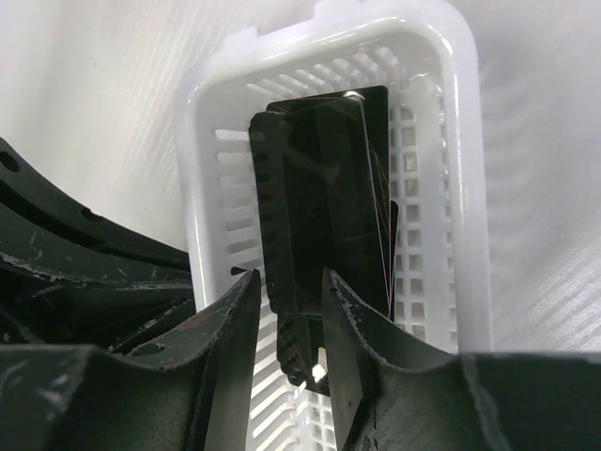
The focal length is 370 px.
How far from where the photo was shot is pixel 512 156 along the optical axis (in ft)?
0.391

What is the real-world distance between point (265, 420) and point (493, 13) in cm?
20.4

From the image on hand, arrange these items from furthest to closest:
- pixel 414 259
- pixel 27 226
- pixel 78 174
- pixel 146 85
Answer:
pixel 78 174
pixel 146 85
pixel 414 259
pixel 27 226

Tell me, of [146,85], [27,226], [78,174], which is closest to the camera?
[27,226]

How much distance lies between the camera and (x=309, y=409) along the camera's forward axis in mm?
180

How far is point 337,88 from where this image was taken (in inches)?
5.53

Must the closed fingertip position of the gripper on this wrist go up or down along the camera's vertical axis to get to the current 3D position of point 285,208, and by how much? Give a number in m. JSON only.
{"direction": "up", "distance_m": 0.029}

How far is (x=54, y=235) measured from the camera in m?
0.125

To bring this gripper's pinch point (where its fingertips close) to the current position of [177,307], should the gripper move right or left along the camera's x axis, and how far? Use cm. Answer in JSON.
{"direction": "left", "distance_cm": 4.9}

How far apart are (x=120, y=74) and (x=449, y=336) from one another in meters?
0.214

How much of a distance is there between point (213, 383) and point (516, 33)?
0.426 feet

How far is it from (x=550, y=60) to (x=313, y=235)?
9.7cm

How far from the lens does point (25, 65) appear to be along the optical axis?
0.826 ft

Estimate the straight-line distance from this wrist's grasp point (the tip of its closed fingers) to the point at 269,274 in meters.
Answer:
0.018

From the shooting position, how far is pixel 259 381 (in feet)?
0.584

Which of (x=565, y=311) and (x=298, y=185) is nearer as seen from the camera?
(x=565, y=311)

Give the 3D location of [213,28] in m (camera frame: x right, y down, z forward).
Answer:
(-0.040, -0.092, 0.169)

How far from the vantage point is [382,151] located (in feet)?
0.429

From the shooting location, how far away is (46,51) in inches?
9.33

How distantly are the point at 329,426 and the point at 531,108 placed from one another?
15.6 cm

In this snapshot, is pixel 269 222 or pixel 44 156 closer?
pixel 269 222

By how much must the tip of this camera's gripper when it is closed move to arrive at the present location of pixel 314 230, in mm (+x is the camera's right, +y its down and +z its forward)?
(9, -19, 1)

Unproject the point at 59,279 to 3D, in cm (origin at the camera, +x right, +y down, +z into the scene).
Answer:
(-7.8, 1.6, 11.8)

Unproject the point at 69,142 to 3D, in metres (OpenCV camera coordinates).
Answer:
(-0.153, -0.057, 0.242)

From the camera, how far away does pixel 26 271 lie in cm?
11.1

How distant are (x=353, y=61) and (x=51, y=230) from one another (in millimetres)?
120
